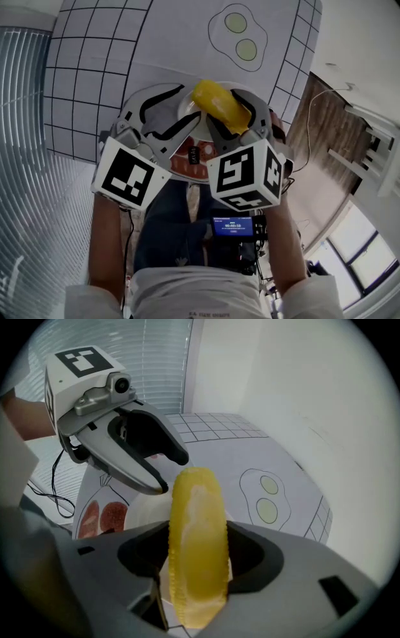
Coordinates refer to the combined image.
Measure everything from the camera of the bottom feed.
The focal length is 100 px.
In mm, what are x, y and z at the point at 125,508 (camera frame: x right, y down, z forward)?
(-107, 44, 116)

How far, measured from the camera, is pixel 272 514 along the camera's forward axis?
13.8cm

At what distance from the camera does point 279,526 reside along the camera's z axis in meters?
0.125

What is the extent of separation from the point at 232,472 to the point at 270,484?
3.46 inches

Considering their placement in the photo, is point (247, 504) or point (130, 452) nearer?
point (130, 452)

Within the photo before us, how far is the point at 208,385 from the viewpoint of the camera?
292mm

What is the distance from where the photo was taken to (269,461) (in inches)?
8.88

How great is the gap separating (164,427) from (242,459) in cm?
17.5

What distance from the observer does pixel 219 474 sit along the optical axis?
178 millimetres

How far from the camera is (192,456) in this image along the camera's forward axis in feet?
0.652

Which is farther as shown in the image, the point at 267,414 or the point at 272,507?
the point at 267,414

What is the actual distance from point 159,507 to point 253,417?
1.652 ft

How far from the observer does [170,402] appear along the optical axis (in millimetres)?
318

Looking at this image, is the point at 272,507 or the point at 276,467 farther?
the point at 276,467

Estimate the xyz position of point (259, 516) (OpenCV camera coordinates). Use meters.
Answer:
(0.094, 0.061, 0.136)

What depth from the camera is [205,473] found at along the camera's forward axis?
0.098m

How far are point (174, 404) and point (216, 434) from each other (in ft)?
0.788
